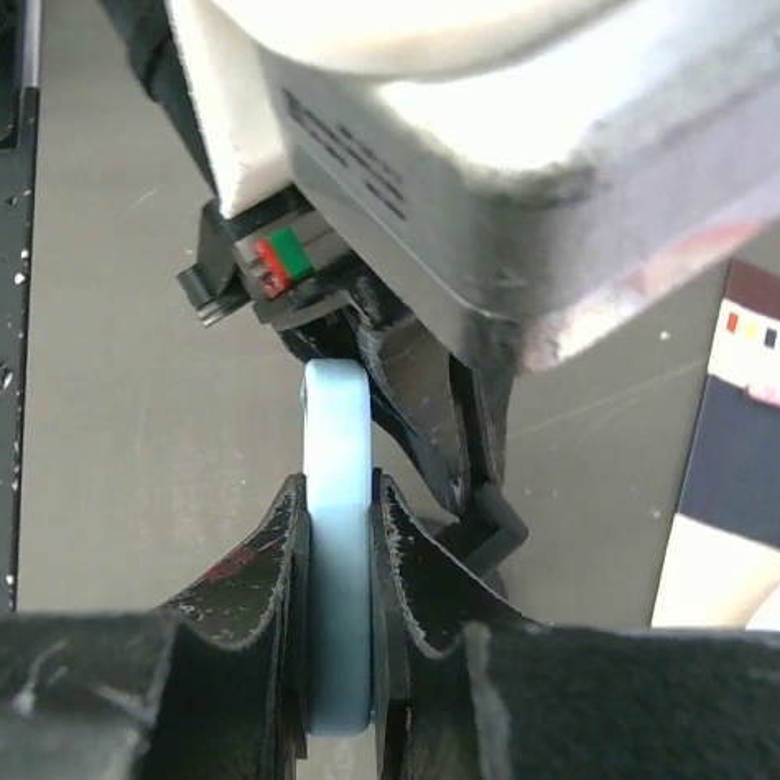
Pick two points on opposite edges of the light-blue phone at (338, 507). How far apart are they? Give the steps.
True span ≈ 6.6 cm
Edges: (338, 361), (338, 736)
Span in the image = 736 - 361 = 375 px
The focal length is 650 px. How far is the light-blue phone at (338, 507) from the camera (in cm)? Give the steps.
Distance from the camera = focal length × true span / span in the image = 650 × 6.6 / 375 = 11.4 cm
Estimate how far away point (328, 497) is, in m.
0.12
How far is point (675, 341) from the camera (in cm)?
40.8
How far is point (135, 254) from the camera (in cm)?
41.5
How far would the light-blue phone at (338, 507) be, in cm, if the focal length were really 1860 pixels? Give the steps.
Distance from the camera = focal length × true span / span in the image = 1860 × 6.6 / 375 = 32.7 cm
